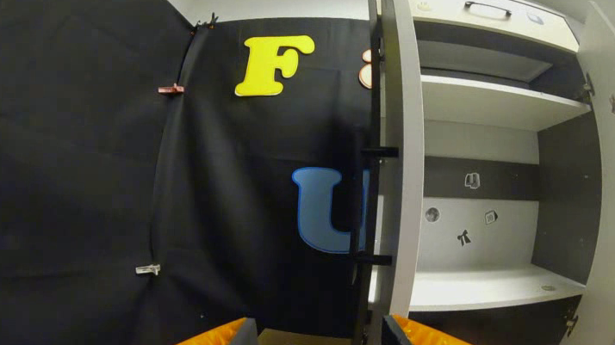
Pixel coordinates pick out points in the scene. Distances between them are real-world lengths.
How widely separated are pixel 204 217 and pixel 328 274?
1.594 feet

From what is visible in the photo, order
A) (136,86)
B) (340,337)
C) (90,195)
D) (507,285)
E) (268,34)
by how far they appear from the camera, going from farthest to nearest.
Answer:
(268,34)
(340,337)
(136,86)
(90,195)
(507,285)

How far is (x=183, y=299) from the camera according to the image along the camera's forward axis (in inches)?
33.44

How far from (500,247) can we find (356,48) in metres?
0.93

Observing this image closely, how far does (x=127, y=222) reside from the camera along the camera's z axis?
2.350 feet

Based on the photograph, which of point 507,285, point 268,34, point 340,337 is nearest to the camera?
point 507,285

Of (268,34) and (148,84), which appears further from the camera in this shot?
(268,34)

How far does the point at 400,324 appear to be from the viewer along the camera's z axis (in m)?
0.12

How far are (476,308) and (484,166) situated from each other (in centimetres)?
43.3

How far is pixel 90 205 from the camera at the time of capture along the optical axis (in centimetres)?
57.7

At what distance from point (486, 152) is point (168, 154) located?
1004mm

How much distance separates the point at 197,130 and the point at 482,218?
3.148ft

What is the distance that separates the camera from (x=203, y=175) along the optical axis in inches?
35.52

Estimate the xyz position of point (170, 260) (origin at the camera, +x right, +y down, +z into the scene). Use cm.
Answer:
(-49.6, 34.6, 85.3)

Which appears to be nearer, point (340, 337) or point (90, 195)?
point (90, 195)

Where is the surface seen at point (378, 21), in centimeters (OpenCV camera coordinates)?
(13.7, -34.9, 46.4)

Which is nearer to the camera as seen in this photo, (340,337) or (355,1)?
(340,337)

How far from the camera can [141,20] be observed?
667 millimetres

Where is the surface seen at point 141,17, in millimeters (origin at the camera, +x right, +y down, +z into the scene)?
(-556, -601, 660)

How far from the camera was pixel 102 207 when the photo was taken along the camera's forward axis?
24.31 inches

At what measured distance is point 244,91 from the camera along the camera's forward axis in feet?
3.08

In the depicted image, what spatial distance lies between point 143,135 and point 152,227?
0.35m

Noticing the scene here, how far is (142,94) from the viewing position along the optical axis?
0.76 m
